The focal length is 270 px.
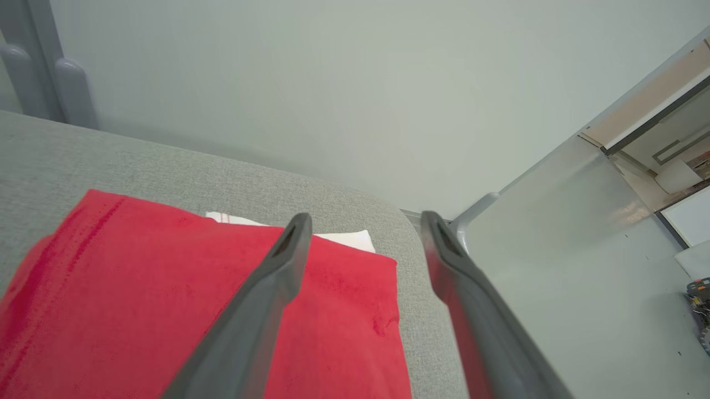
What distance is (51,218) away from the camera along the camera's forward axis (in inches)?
6.94

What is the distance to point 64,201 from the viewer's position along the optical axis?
0.185m

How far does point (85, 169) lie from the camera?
0.683ft

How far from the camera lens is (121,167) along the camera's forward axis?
22.5 centimetres

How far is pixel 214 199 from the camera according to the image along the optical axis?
24.2 cm

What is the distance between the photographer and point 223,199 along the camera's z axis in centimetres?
24.6

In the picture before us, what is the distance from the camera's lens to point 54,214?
178mm

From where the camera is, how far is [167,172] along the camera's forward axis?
0.242 metres

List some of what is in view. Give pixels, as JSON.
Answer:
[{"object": "garment", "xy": [166, 300]}, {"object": "pale wall", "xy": [277, 82]}]
